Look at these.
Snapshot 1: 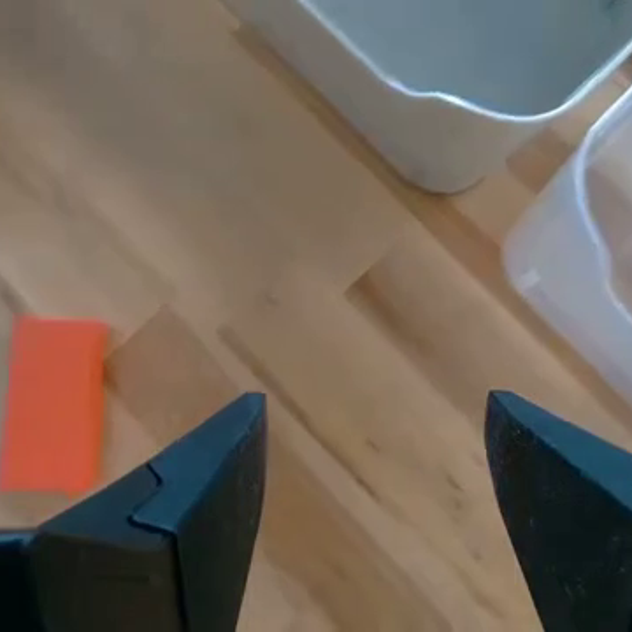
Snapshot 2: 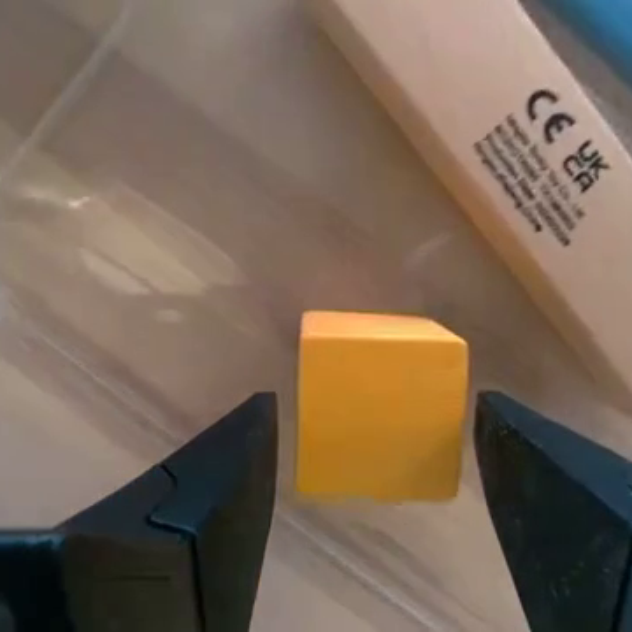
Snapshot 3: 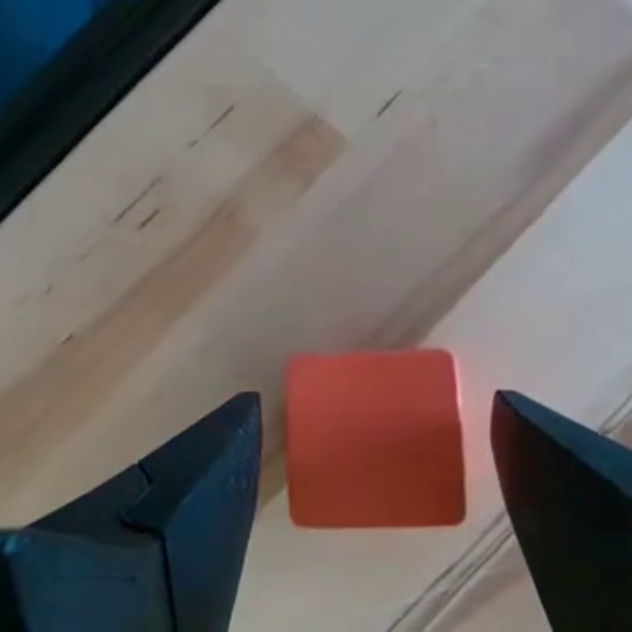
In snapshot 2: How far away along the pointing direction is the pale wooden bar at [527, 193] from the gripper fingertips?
About 0.017 m
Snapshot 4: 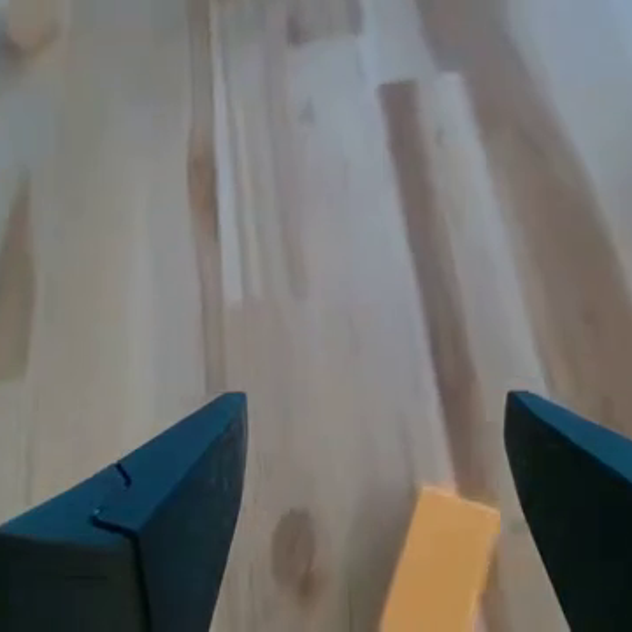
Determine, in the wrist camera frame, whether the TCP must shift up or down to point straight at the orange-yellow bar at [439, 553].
Down
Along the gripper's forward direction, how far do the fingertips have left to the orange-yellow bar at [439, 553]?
About 0.063 m
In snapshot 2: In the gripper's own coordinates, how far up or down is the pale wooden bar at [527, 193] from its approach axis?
Up: 0.039 m
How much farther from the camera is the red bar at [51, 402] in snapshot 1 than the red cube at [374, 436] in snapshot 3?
0.100 m
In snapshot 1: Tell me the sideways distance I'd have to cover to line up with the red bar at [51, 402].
Left: 0.108 m
